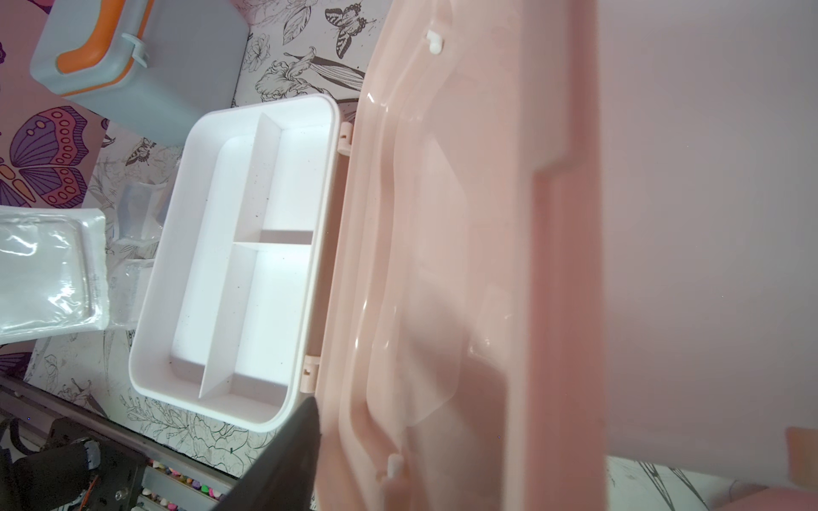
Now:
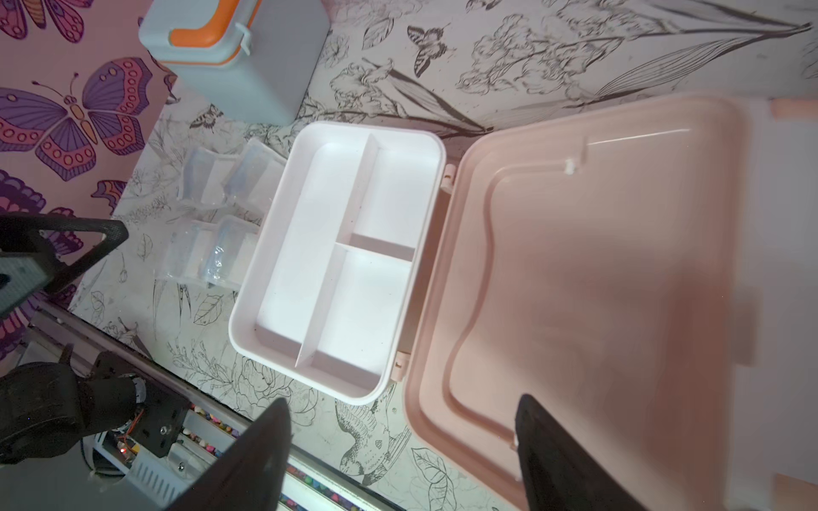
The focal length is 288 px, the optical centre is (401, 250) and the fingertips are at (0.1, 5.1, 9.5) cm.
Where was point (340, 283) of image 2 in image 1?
[253, 289]
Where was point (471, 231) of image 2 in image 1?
[372, 191]
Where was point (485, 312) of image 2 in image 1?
[393, 285]
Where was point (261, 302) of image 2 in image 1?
[174, 330]
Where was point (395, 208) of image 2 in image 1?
[301, 189]
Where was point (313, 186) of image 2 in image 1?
[218, 189]
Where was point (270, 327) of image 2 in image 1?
[185, 357]
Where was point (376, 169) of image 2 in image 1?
[280, 153]
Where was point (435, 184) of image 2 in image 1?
[330, 148]
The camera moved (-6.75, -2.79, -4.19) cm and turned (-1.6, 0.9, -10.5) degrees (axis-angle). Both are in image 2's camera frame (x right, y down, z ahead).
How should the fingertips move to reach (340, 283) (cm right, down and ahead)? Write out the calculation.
Match in image 1: (253, 289)
Lens distortion: small
With the camera's turn undone = (253, 289) rotated by (1.6, -0.9, 10.5) degrees = (244, 253)
Shift in x = 244 - 340 = -96 px
Pixels from centre = 244 - 401 = -157 px
Depth = (focal length * move right - pixels from centre * move ahead) / shift = (288 * (-6.75) - (-157) * (-4.19)) / (-96) = (-1944 - 657.83) / (-96) = -2601.83 / (-96) = 27.1 cm
Right of the camera ~ -5.8 cm
Down from the camera ~ 2.9 cm
Offset = (right, down, depth) - fingertips = (-5.8, 2.9, 27.1) - (0.1, 5.1, 9.5) = (-5.9, -2.2, 17.6) cm
Between the fingers? no
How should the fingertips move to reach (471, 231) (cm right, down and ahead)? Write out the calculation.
Match in image 1: (372, 191)
Lens distortion: small
With the camera's turn undone = (372, 191) rotated by (1.6, -0.9, 10.5) degrees = (379, 178)
Shift in x = 379 - 471 = -92 px
Pixels from centre = 379 - 401 = -22 px
Depth = (focal length * move right - pixels from centre * move ahead) / shift = (288 * (-6.75) - (-22) * (-4.19)) / (-92) = (-1944 - 92.18) / (-92) = -2036.18 / (-92) = 22.1 cm
Right of the camera ~ 5.4 cm
Down from the camera ~ -1.3 cm
Offset = (right, down, depth) - fingertips = (5.4, -1.3, 22.1) - (0.1, 5.1, 9.5) = (5.3, -6.4, 12.6) cm
Between the fingers? no
